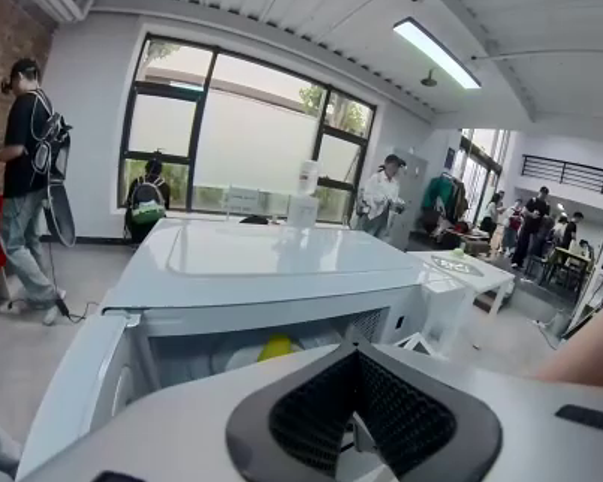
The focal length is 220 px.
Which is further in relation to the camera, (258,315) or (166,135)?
(166,135)

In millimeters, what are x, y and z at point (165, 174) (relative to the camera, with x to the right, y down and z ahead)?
(-1764, -823, 2747)

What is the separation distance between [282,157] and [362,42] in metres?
1.899

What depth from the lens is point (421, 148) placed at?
12.144ft

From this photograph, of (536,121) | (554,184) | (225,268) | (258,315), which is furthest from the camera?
(554,184)

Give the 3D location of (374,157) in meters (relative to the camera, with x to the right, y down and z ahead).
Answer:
(1.189, -1.404, 3.502)

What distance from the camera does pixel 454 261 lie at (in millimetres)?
1473

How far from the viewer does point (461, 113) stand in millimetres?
2910

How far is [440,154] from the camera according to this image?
3.912 meters

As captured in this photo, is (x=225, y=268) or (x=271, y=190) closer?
(x=225, y=268)

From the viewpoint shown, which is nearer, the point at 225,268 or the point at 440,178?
the point at 225,268

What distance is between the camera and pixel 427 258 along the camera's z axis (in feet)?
4.763

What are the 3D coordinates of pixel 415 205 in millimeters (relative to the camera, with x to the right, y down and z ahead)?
(2016, -636, 3676)

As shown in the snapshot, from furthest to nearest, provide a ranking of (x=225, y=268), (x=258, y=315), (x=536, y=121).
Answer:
(x=536, y=121)
(x=225, y=268)
(x=258, y=315)

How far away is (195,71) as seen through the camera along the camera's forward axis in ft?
8.062

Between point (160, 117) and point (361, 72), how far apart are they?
9.072ft

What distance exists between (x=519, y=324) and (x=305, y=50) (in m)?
4.566

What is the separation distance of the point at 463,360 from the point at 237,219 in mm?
2878

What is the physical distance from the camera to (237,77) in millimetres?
2668

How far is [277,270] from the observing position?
0.279m

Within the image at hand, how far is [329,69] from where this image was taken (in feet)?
9.000

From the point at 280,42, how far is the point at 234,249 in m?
3.193

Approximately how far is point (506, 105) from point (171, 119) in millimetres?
4585
